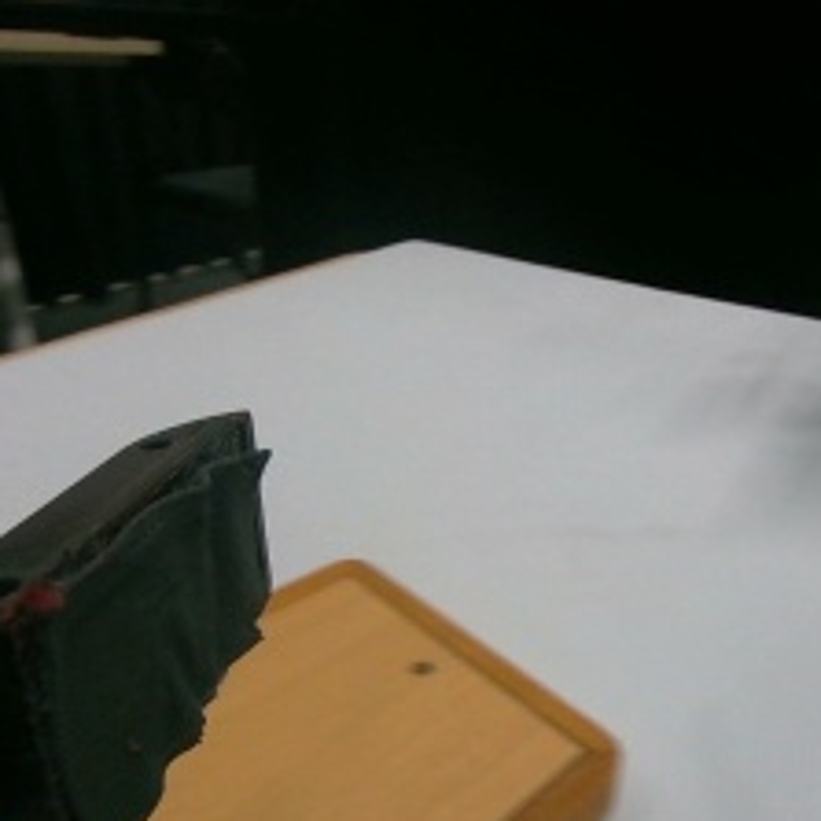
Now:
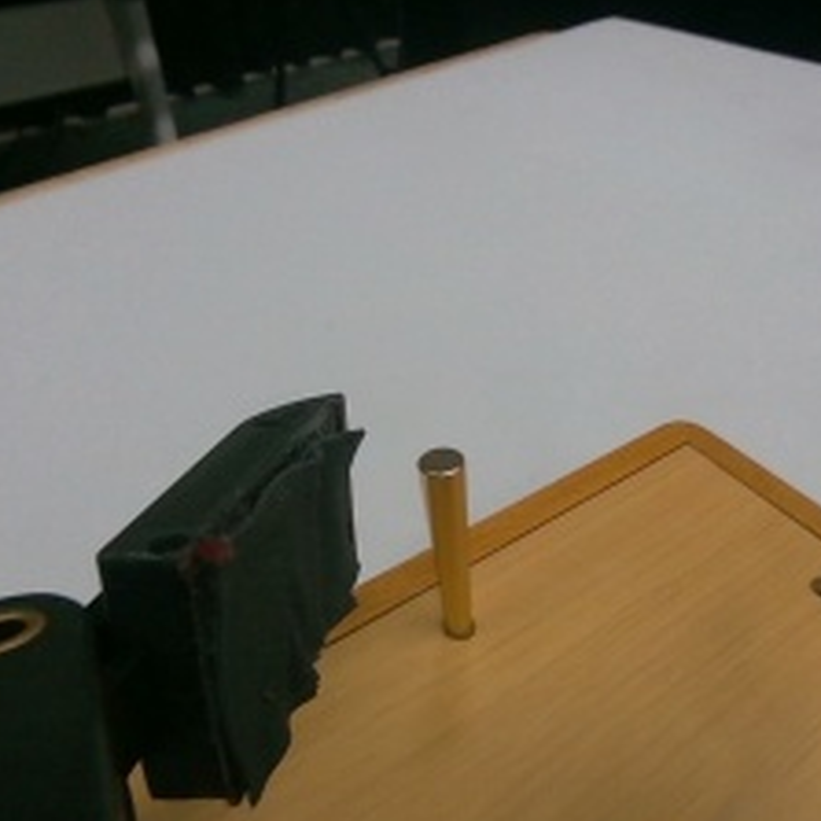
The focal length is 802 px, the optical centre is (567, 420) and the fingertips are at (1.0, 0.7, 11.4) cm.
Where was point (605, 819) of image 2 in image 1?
out of view
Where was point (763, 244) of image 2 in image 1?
[489, 421]
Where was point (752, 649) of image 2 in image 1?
[351, 711]
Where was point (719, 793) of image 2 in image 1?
[292, 809]
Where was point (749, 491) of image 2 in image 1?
[386, 605]
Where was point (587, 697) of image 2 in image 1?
[212, 754]
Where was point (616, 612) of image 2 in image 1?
[254, 695]
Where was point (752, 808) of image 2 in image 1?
[312, 817]
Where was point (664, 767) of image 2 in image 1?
[257, 795]
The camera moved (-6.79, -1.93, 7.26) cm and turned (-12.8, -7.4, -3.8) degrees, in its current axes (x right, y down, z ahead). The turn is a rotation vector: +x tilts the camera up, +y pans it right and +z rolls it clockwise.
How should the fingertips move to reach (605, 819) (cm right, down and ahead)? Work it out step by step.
In image 1: out of view, so can't triangulate
Depth by eye ≈ 12.7 cm
Right of the camera = (x - centre x) · depth / focal length = (605 - 567) · 12.7 / 802 = 0.6 cm
Down from the camera = (y - centre y) · depth / focal length = (819 - 420) · 12.7 / 802 = 6.3 cm
Offset = (right, down, depth) - fingertips = (0.6, 6.3, 12.7) - (1.0, 0.7, 11.4) = (-0.4, 5.6, 1.3) cm
Would the fingertips close on that exact spot? no
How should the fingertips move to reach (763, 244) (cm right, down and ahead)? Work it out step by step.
In image 1: (489, 421)
Lens distortion: small
Without the rotation = (489, 421) rotated by (12.8, 7.4, 3.8) degrees = (599, 237)
Parallax in x = 599 - 763 = -164 px
Pixels from centre = 599 - 567 = 32 px
Depth = (focal length · move right - pixels from centre · move ahead) / parallax = (802 · (-6.79) - 32 · 7.26) / (-164) = (-5445.58 - 232.32) / (-164) = -5677.9 / (-164) = 34.6 cm
Right of the camera = (x - centre x) · depth / focal length = (763 - 567) · 34.6 / 802 = 8.5 cm
Down from the camera = (y - centre y) · depth / focal length = (244 - 420) · 34.6 / 802 = -7.6 cm
Offset = (right, down, depth) - fingertips = (8.5, -7.6, 34.6) - (1.0, 0.7, 11.4) = (7.5, -8.3, 23.2) cm
Would the fingertips close on that exact spot? no
